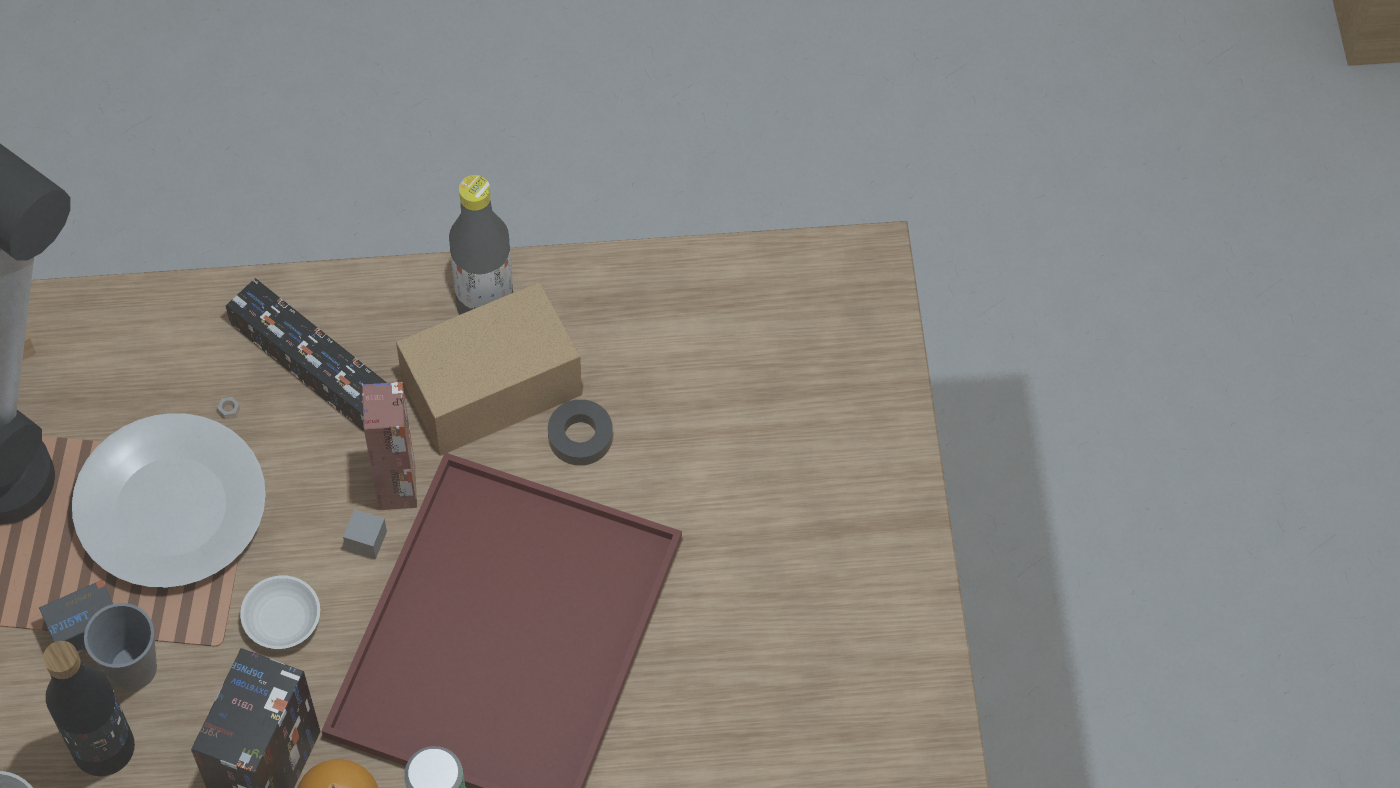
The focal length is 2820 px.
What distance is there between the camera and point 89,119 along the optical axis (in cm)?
406.1

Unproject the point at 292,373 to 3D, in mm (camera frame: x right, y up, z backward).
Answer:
(-418, 21, -2897)

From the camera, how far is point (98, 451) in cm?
282.9

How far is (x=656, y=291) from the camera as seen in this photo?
2954 mm

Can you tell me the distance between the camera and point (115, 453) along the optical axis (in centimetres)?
283.4

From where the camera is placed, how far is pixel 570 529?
9.263ft

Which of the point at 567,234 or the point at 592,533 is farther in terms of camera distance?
the point at 567,234

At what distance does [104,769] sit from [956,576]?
85.0 centimetres

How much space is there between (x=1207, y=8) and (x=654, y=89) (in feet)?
2.74

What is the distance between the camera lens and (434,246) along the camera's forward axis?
13.046 feet

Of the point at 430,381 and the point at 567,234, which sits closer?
the point at 430,381

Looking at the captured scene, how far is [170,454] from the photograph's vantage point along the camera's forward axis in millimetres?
2846

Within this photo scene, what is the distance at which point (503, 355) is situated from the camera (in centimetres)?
281.8

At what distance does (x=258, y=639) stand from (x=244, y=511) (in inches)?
5.46

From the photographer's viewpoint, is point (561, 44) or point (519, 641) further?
point (561, 44)

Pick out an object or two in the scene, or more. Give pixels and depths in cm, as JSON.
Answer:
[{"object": "tray", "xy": [504, 630], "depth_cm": 277.2}, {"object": "cube", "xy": [365, 534], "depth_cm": 278.4}]

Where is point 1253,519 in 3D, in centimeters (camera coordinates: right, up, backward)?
(74.7, -16.9, -380.9)

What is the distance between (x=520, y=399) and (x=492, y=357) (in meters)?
0.05
